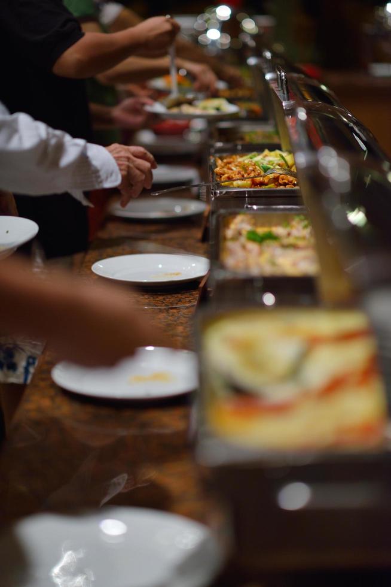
Hey, how wide's the metal serving tray seen at <244, 279>?
(A) 0.34 metres (B) 2.22 metres (C) 1.18 metres (D) 0.63 metres
-> (A) 0.34 metres
Planning a pinch grasp: is the chafing dish seen at <251, 265> narrower than the 0.1 metres finger gap?
(A) No (B) Yes
-> (A) No
